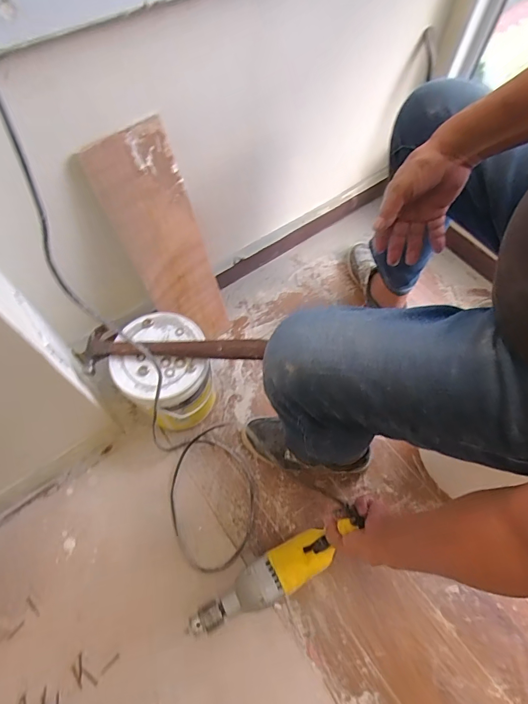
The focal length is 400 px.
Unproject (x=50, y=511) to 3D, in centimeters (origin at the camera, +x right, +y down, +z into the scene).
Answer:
(-41.8, 31.3, 77.5)

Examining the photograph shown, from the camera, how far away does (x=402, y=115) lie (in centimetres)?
64.3

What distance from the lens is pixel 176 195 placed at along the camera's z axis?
695 millimetres

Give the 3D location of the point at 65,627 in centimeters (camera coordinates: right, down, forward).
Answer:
(-34.7, 48.2, 69.3)

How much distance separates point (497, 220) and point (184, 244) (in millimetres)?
520

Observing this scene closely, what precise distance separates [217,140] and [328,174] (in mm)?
397

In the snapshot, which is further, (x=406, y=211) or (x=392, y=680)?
(x=392, y=680)

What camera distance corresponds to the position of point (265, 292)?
1.034m

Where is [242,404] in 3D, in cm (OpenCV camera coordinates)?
(-4.9, 11.8, 88.9)

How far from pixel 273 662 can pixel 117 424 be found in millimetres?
528

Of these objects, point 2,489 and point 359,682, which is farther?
point 2,489

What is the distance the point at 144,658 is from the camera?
2.205 ft

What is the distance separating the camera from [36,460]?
0.781m

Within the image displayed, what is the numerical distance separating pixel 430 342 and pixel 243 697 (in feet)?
2.196

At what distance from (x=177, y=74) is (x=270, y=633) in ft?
2.985

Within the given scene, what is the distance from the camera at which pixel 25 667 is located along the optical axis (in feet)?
2.182

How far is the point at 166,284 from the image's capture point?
782 millimetres

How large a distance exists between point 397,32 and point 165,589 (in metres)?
1.170

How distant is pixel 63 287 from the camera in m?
0.482

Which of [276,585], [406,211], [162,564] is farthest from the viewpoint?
[162,564]

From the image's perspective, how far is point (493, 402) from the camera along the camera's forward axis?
0.370 meters

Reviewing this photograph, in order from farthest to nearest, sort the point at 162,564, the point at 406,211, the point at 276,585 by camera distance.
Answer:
1. the point at 162,564
2. the point at 276,585
3. the point at 406,211

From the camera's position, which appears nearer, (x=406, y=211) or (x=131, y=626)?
(x=406, y=211)
